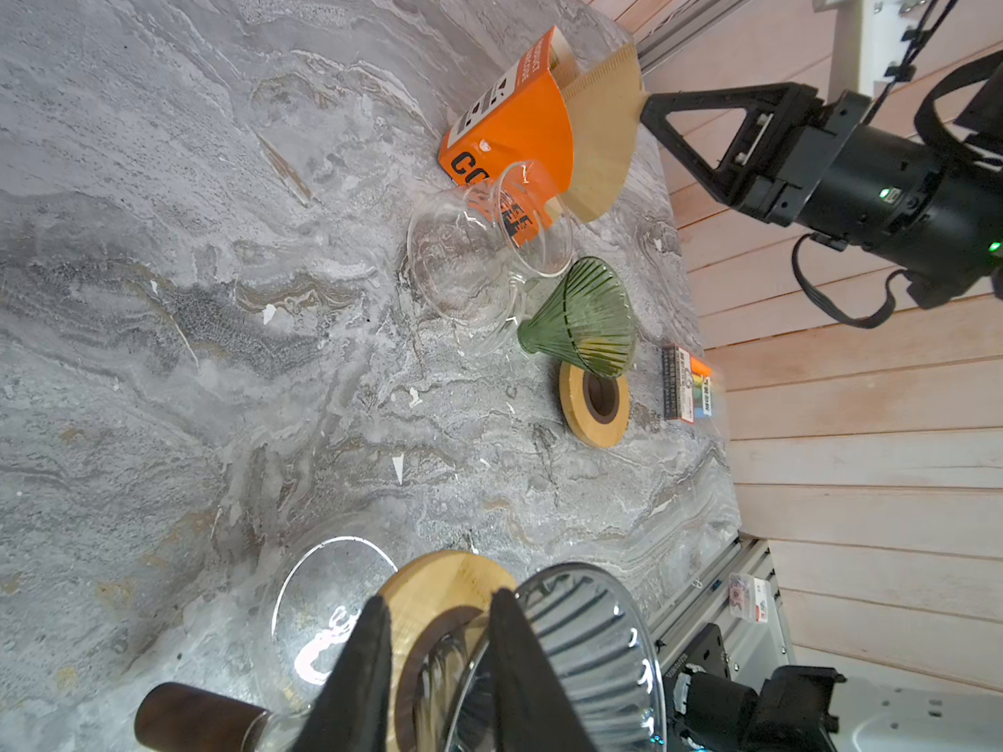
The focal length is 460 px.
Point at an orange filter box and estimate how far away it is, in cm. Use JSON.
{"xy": [514, 125], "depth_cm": 35.1}
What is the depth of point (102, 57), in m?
0.256
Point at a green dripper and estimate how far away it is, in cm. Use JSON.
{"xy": [596, 301], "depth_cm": 40.5}
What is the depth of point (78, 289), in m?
0.233
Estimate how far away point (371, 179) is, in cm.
35.6
